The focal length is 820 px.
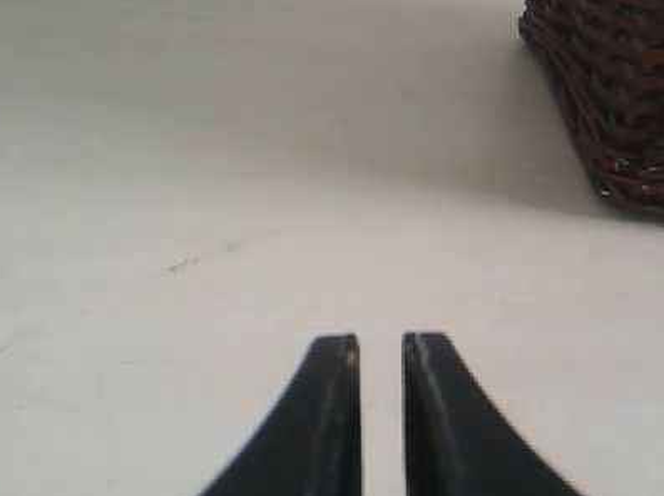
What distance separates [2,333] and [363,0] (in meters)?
0.386

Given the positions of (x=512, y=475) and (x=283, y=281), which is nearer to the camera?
(x=512, y=475)

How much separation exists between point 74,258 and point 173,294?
0.051 metres

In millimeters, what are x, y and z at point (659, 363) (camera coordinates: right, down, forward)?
(139, 49, 350)

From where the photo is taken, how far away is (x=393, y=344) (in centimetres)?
34.8

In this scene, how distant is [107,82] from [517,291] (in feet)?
0.900

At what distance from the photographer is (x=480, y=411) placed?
93mm

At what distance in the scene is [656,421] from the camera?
326mm

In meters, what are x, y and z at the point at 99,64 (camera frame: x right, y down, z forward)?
(-0.143, -0.114, 0.510)

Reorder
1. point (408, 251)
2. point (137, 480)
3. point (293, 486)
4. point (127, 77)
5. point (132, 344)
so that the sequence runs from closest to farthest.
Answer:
point (293, 486), point (137, 480), point (132, 344), point (408, 251), point (127, 77)

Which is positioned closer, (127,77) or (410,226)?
(410,226)

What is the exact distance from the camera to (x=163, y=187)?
16.48 inches

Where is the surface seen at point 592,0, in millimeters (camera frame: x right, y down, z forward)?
(140, -133, 428)

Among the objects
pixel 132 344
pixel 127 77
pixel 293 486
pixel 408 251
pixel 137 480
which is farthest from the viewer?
pixel 127 77

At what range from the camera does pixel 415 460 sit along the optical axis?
0.113 m

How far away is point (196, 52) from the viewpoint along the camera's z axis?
531 mm

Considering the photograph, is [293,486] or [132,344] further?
[132,344]

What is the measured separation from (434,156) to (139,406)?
220mm

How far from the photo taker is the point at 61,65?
1.654ft

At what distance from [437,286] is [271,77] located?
0.205 m

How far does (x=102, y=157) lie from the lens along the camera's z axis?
0.435 metres

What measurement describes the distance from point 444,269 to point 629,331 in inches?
3.38

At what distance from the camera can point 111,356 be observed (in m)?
0.334
